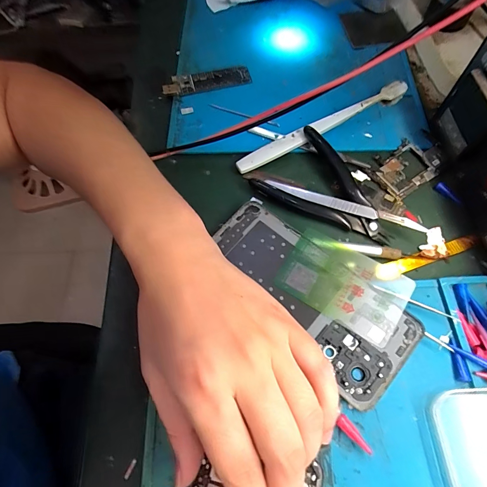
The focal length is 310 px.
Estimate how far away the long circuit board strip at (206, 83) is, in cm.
32.0
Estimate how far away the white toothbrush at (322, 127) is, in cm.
28.5
